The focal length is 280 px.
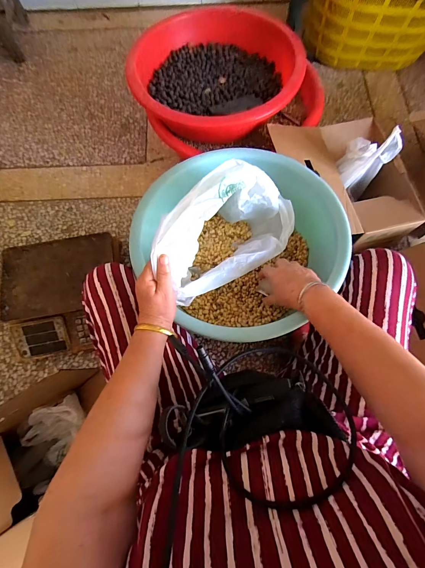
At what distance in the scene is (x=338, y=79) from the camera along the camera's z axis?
1296mm

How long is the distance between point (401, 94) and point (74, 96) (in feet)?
4.81

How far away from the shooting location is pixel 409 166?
1.27m

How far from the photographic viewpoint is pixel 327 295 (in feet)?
1.30

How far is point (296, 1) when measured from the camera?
3.922ft

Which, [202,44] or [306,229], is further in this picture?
[202,44]

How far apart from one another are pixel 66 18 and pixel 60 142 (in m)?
0.78

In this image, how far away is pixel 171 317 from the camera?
16.27 inches

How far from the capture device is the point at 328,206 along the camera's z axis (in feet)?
1.77

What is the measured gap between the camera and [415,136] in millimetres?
1191

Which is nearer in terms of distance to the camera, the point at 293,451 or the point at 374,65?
the point at 293,451

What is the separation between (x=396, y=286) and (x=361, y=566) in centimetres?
38.2

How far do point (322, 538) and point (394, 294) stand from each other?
1.192 feet

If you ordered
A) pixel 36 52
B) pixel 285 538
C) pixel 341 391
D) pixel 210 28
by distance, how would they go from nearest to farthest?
pixel 285 538, pixel 341 391, pixel 210 28, pixel 36 52

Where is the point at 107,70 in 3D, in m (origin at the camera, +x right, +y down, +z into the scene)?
(-0.490, -0.991, 1.325)

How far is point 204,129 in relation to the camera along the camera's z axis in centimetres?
83.8

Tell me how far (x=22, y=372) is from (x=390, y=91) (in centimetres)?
185.3

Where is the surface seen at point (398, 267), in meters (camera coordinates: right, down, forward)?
(0.312, -0.028, 0.477)

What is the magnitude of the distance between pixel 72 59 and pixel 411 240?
167.4cm

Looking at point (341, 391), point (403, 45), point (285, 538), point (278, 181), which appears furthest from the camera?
point (403, 45)

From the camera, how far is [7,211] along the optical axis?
1.08 meters

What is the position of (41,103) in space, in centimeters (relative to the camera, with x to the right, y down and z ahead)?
(-74.8, -79.0, 124.4)

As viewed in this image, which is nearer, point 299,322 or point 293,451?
point 293,451
